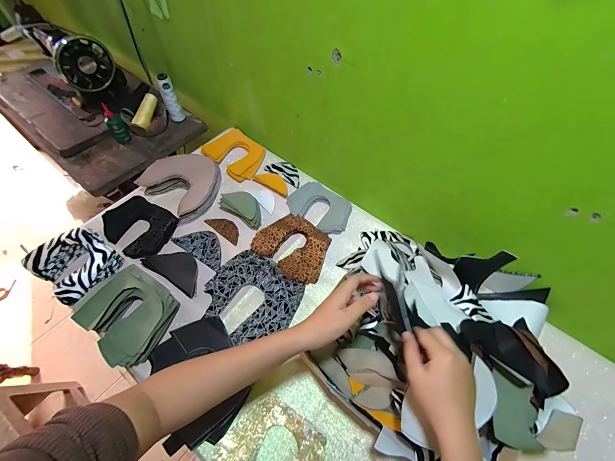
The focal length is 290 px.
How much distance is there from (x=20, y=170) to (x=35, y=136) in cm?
140.6

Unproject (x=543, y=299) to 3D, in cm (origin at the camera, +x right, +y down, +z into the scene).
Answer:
(45.3, 13.3, 54.9)

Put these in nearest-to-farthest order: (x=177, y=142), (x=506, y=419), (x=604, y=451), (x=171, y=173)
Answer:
(x=506, y=419) → (x=604, y=451) → (x=171, y=173) → (x=177, y=142)

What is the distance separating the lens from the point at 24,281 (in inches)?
53.08

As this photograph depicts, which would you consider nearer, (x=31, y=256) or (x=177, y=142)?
(x=31, y=256)

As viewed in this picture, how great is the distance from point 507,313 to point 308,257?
0.403 m

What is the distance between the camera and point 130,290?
585mm

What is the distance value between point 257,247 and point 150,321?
25.8 cm

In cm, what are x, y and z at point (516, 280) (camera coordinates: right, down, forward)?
(41.6, 9.9, 57.0)

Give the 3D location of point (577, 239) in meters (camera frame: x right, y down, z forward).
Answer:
(0.430, 0.014, 0.455)

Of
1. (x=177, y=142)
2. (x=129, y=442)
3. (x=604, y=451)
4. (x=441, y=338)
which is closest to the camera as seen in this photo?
(x=129, y=442)

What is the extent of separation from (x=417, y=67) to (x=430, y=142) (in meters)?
0.127

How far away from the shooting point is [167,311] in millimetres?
565

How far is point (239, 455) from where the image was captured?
47.1cm

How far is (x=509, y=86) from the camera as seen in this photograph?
386mm

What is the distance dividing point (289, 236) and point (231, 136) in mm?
365

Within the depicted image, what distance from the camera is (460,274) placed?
1.828 feet

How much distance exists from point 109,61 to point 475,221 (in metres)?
1.018

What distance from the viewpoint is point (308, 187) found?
750mm

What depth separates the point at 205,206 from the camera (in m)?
0.728

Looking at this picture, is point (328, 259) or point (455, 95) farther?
point (328, 259)

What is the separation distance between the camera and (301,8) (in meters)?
0.498
